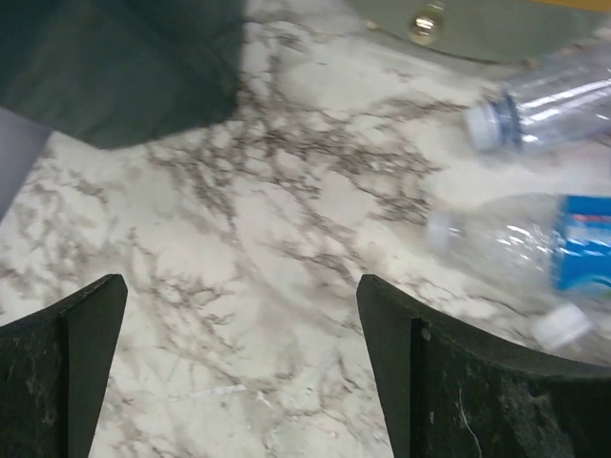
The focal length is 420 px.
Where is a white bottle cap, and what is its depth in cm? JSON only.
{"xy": [557, 328], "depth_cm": 23.4}
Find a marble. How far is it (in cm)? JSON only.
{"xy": [242, 214], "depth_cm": 41.3}
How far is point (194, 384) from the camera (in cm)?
39.0
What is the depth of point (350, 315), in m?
0.338
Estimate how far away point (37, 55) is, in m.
0.337
